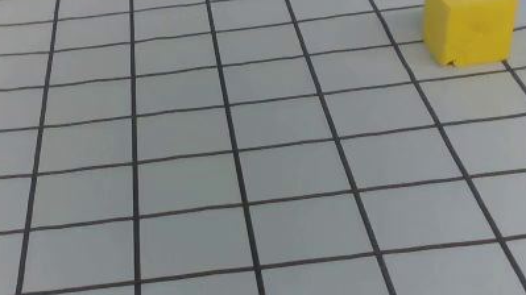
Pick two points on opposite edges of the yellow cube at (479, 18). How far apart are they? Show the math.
Physical span ≈ 4.8 cm
Endpoints: (423, 18), (514, 18)
Span in pixels = 514 - 423 = 91 px
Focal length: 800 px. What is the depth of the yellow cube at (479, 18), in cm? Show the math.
Distance = focal length × physical span / span in pixels = 800 × 4.8 / 91 = 42.2 cm
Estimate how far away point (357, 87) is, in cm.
43.9
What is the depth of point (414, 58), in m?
0.46
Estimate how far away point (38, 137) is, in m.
0.43
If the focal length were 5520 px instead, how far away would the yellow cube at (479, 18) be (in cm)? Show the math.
Distance = focal length × physical span / span in pixels = 5520 × 4.8 / 91 = 291.2 cm
